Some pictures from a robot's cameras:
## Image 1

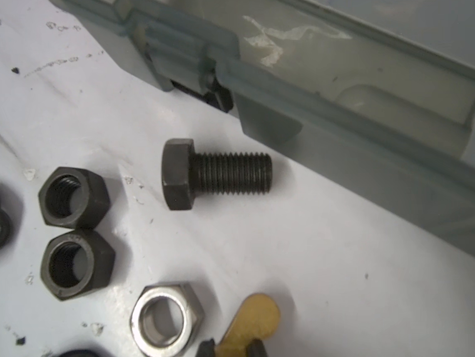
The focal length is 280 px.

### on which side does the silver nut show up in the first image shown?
Left.

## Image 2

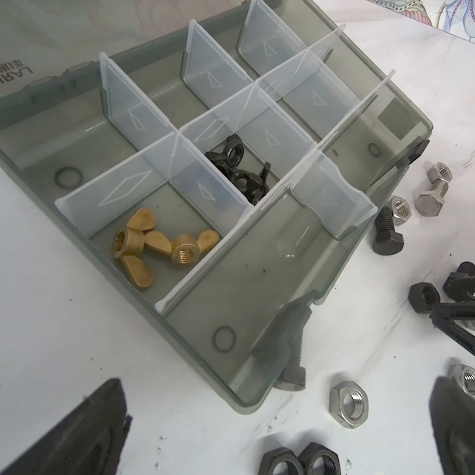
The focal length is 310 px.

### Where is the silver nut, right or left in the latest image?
Right.

